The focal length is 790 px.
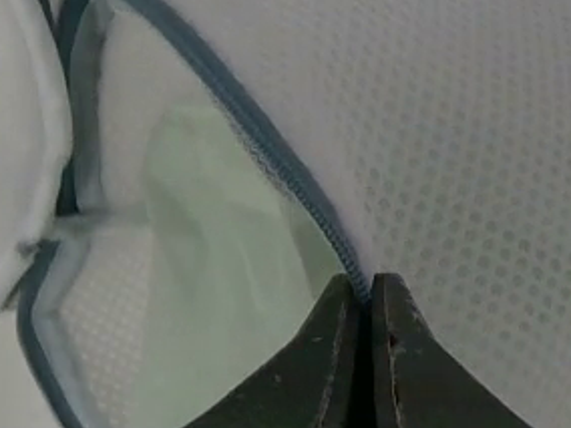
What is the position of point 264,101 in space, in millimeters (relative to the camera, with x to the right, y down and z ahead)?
(-3, -20, 140)

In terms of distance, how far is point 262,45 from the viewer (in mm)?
147

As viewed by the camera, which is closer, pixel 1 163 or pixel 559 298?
pixel 559 298

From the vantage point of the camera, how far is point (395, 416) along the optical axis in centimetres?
8.1

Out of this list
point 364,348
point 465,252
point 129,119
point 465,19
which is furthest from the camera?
point 129,119

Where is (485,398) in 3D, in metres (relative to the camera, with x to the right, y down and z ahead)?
(0.022, 0.021, 0.086)

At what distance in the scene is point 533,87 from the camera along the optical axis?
0.160 m

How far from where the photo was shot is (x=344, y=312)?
119 millimetres

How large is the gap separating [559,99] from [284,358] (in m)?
0.093

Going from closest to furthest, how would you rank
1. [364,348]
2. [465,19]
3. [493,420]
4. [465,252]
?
[493,420], [364,348], [465,252], [465,19]

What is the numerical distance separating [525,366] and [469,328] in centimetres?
1.6

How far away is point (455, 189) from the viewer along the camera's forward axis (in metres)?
0.147

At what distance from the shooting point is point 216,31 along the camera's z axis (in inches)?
5.67

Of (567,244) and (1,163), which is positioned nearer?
(567,244)

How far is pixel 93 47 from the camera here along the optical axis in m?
0.195

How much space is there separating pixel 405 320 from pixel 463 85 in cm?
6.1

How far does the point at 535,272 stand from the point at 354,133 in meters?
0.044

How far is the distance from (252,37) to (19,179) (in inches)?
3.77

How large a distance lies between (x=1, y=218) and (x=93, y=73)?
0.049 m

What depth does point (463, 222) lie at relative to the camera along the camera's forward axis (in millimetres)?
146

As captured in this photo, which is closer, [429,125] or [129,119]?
[429,125]

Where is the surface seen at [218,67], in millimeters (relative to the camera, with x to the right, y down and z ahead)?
(-12, -26, 140)

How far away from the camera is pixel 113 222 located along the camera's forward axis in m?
0.221
